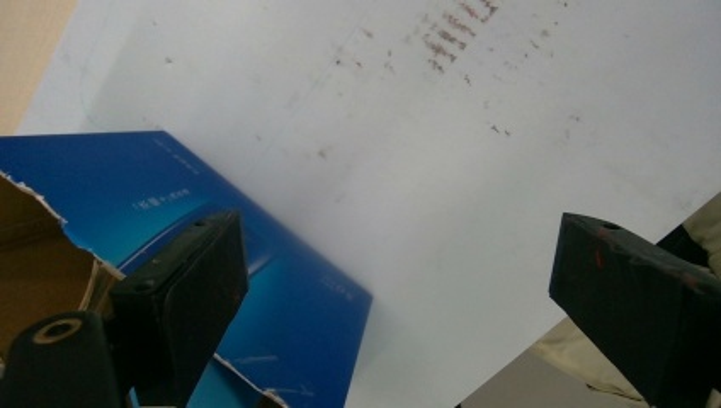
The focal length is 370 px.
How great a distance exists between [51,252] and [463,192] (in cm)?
33.1

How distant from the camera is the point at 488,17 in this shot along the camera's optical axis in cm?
30.1

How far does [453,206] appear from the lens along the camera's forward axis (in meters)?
0.338

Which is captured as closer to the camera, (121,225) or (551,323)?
(121,225)

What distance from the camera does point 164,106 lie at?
33.5 cm

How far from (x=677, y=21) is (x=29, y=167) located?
460mm

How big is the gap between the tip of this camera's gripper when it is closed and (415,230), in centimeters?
23.6

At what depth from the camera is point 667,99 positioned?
11.91 inches

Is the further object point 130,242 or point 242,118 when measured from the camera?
point 242,118

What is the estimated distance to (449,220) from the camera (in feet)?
1.117

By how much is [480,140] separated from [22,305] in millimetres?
356

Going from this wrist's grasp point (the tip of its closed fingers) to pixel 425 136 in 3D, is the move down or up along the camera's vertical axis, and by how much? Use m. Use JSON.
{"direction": "up", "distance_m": 0.068}

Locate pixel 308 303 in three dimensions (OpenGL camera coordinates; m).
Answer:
(-0.041, -0.077, -0.288)

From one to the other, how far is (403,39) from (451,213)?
0.516 ft

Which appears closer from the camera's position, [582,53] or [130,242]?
[130,242]

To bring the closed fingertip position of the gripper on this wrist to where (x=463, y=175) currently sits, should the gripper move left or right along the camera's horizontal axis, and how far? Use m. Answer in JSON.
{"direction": "right", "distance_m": 0.082}

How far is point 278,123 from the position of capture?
1.087 feet

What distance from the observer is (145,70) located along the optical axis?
12.89 inches

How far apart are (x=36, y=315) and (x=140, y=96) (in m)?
0.196

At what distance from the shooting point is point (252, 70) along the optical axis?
1.051ft

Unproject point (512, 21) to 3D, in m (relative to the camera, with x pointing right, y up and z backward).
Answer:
(0.124, 0.150, -0.299)

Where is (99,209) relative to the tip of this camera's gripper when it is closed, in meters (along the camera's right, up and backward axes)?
(-0.164, 0.004, -0.103)

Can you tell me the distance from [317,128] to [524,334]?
277 millimetres

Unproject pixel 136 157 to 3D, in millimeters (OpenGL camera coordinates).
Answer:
(-171, 36, -280)

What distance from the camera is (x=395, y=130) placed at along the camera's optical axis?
32.8 cm
